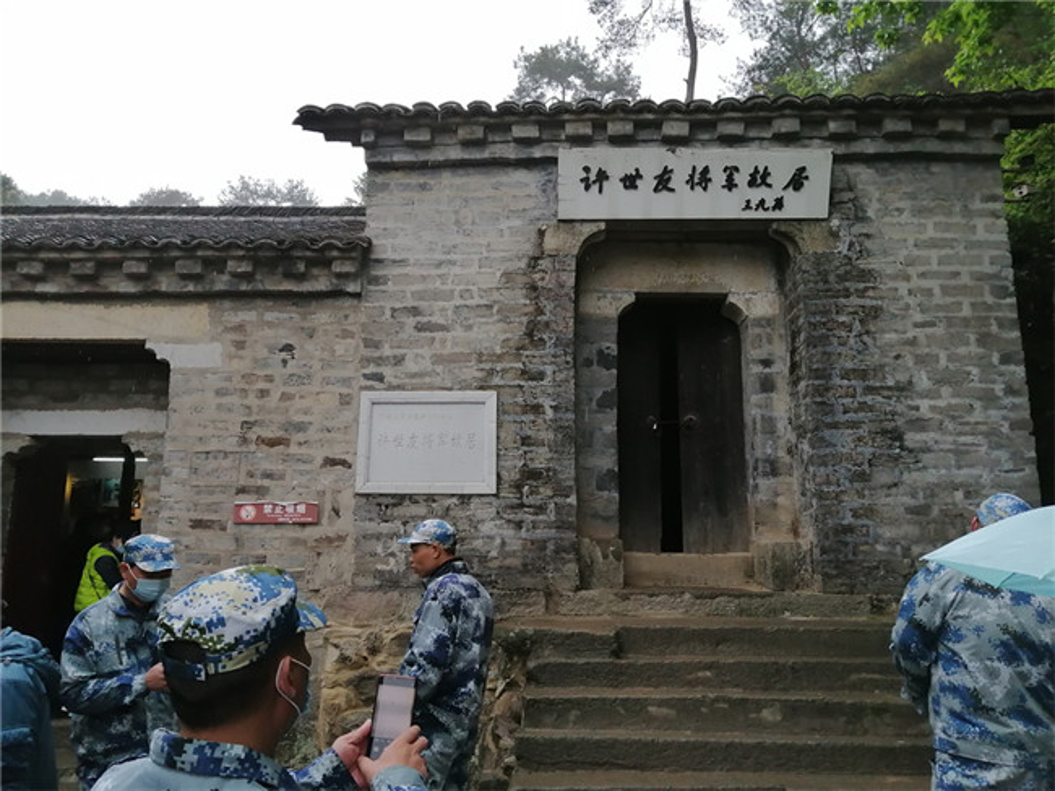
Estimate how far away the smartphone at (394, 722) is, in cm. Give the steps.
Edges: (390, 673), (377, 759)
Physical size across the line of sight ≈ 16.3 cm
Apparent size = √((390 - 377)² + (759 - 673)²) = 87 px
Focal length ≈ 790 px
Distance from the camera = focal length × physical size / apparent size = 790 × 16.3 / 87 = 148.0 cm
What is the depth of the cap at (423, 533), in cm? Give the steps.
Edges: (399, 539), (456, 543)
Physical size across the line of sight ≈ 25.8 cm
Apparent size = √((456 - 399)² + (543 - 539)²) = 57 px
Distance from the camera = focal length × physical size / apparent size = 790 × 25.8 / 57 = 357.6 cm
